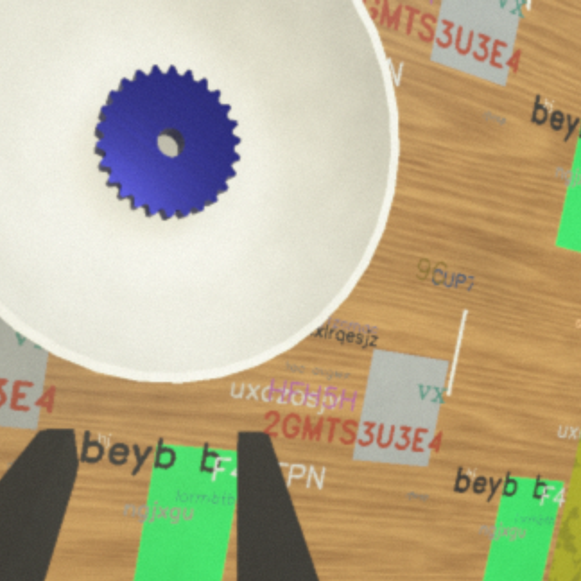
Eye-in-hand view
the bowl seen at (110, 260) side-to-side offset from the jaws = Left by 32 mm
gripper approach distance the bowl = 127 mm
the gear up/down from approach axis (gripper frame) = Up by 25 mm
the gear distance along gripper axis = 141 mm
